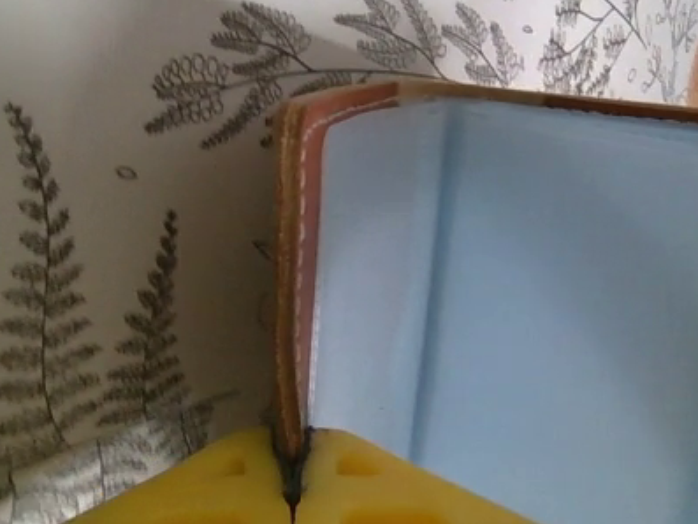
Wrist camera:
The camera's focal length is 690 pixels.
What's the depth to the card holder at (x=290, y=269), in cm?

8.9cm

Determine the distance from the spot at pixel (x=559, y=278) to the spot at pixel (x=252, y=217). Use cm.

5.1cm

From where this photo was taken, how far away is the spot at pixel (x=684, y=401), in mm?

110mm

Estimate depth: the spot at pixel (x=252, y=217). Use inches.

4.4in

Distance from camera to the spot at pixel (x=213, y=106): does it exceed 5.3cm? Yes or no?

yes

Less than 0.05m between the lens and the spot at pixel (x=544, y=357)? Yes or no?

no

